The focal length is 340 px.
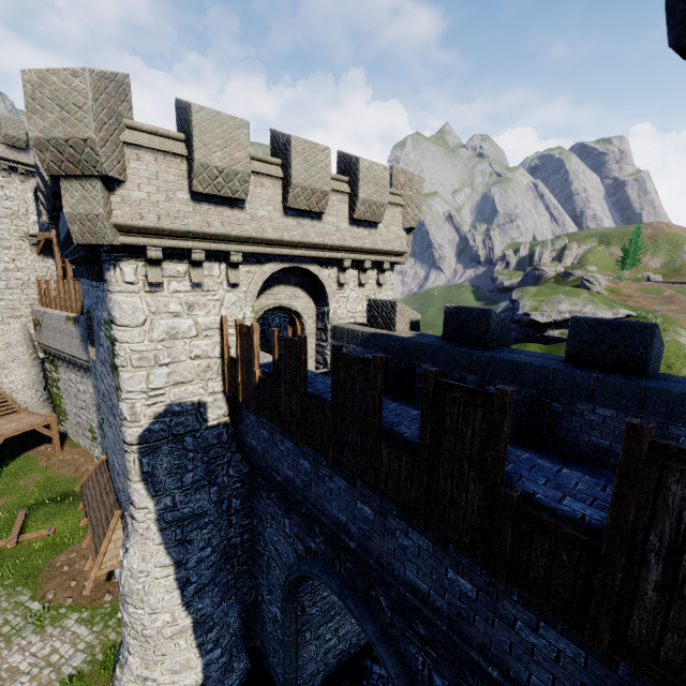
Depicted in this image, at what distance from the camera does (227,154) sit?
818cm

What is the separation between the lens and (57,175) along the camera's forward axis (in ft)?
22.9

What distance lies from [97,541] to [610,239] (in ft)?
306

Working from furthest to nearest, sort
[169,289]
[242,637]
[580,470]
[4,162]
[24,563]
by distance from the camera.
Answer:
[4,162], [24,563], [242,637], [169,289], [580,470]

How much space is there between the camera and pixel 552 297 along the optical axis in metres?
45.4

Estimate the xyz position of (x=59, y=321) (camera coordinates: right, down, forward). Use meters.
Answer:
(-18.95, -1.47, 22.92)

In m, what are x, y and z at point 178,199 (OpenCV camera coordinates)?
(-3.90, -3.39, 8.12)

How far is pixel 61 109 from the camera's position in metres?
6.48

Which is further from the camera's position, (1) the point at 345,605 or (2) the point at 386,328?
(2) the point at 386,328

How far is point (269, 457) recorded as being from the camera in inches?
345

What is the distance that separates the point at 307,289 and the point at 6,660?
16.6m

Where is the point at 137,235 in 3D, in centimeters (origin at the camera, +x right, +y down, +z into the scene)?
(-468, -245, 781)

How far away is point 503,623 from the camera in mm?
4223

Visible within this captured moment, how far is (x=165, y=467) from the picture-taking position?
927cm

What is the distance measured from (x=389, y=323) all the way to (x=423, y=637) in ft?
24.7

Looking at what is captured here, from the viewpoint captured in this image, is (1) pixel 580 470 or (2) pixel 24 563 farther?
(2) pixel 24 563

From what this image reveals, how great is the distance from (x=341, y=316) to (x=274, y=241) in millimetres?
3837

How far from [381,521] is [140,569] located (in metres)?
7.77

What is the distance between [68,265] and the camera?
24.3 m

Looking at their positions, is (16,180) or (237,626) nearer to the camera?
(237,626)

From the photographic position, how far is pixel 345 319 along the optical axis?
41.8ft

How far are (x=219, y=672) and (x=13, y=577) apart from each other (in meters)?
11.6

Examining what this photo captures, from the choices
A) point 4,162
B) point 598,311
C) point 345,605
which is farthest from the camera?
point 598,311
